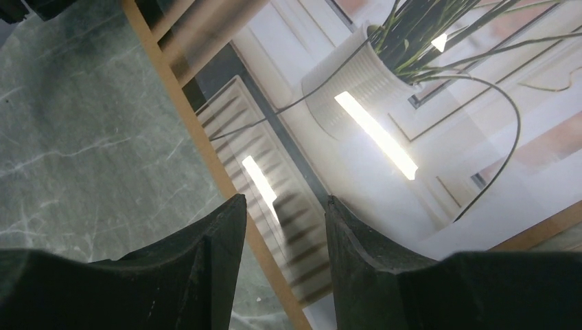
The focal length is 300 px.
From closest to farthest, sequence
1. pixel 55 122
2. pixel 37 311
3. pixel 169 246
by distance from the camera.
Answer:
pixel 37 311 < pixel 169 246 < pixel 55 122

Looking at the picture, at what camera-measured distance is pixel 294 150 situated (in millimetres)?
164

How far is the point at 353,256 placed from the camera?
7.4 centimetres

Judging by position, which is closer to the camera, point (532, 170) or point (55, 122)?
point (532, 170)

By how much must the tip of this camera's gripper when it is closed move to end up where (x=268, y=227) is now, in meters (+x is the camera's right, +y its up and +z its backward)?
(-0.010, -0.018, -0.020)

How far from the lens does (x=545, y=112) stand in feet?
0.401

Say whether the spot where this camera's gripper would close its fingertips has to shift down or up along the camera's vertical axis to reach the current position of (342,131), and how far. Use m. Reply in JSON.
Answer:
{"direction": "up", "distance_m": 0.035}

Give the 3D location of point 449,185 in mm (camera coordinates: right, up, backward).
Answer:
(69, -10, -134)

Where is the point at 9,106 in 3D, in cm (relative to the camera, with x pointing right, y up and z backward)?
(-28.7, 5.7, -29.6)

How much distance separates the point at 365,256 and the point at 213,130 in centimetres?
14.1

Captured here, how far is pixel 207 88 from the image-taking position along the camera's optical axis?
0.628 feet

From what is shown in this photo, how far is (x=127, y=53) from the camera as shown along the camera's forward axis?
0.232m

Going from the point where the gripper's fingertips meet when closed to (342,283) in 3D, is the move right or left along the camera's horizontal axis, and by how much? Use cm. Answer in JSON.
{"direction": "right", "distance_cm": 2.0}

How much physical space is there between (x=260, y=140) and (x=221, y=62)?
0.196 ft

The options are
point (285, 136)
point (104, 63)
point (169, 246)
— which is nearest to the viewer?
point (169, 246)

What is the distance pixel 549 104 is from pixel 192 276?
149 millimetres

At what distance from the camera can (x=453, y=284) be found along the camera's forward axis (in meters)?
0.034

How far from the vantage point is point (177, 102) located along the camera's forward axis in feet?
0.664

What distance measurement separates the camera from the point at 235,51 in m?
0.184

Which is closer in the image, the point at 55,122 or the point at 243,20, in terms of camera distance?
the point at 243,20

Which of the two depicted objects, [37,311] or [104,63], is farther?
[104,63]

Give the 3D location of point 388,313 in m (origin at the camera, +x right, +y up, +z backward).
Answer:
(0.017, -0.028, -0.055)

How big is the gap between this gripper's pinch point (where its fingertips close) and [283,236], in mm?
27

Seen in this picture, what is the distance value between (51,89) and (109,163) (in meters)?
0.111

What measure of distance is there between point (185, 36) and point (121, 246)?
159 millimetres

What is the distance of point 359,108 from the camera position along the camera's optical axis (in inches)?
5.93

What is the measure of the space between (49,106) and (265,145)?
233 millimetres
